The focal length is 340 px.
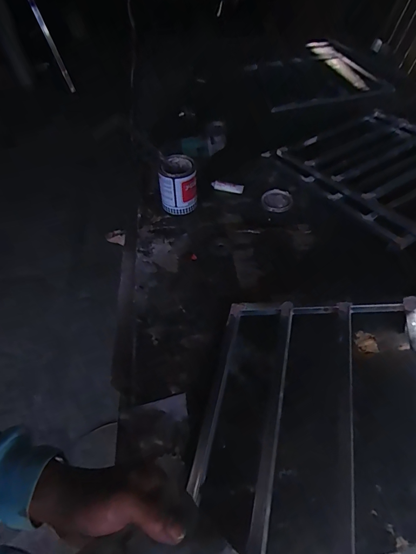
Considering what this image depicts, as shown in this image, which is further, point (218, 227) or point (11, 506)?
point (218, 227)

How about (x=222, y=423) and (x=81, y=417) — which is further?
(x=81, y=417)

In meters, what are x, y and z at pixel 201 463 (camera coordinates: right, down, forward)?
(-0.010, 0.313, 0.578)

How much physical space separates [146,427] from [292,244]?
55.0cm

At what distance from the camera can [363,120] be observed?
1.252 metres

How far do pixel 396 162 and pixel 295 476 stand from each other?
930mm

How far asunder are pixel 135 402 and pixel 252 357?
23.9cm

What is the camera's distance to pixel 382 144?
44.33 inches

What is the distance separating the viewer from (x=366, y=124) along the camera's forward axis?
1.233m

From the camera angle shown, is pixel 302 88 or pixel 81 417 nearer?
pixel 81 417

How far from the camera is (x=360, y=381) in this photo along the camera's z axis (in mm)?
661

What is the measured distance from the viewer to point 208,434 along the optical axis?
1.975ft

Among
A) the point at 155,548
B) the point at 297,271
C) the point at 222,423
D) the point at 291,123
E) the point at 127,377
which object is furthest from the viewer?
the point at 291,123

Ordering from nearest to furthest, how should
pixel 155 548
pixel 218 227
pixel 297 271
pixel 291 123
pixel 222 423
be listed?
1. pixel 155 548
2. pixel 222 423
3. pixel 297 271
4. pixel 218 227
5. pixel 291 123

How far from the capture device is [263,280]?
2.695 feet

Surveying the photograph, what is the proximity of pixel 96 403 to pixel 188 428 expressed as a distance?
991mm

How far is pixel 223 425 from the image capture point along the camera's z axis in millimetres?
609

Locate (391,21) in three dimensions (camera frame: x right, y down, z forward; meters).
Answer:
(0.989, -1.379, 1.853)

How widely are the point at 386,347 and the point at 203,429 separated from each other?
40.9cm

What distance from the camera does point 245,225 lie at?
931 millimetres

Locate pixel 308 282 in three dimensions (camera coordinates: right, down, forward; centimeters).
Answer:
(24.6, 1.3, 84.1)

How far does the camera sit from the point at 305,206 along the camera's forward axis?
989mm

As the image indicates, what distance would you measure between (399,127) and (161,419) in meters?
1.206
